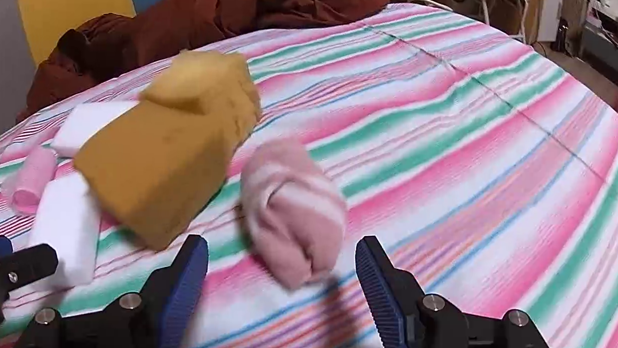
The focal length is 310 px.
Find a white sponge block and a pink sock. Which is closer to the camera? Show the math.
White sponge block: at (67, 218), depth ~ 17.8 cm
Pink sock: at (294, 211), depth ~ 14.2 cm
Depths: 14.2 < 17.8
Closer to the camera: pink sock
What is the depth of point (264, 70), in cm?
32.7
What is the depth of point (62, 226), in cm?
17.3
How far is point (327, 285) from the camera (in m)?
0.15
